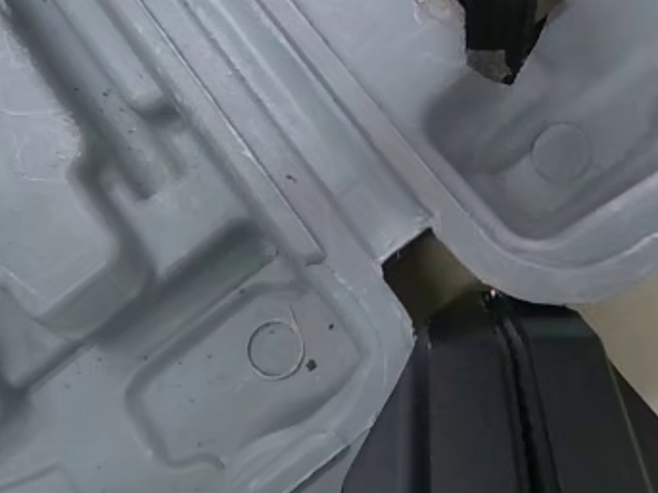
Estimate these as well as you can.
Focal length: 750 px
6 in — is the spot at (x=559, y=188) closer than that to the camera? yes
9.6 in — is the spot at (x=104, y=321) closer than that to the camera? yes
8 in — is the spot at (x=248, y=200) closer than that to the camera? yes
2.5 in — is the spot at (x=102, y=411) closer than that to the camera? no
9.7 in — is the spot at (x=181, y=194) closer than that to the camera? yes
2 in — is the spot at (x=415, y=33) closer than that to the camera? no
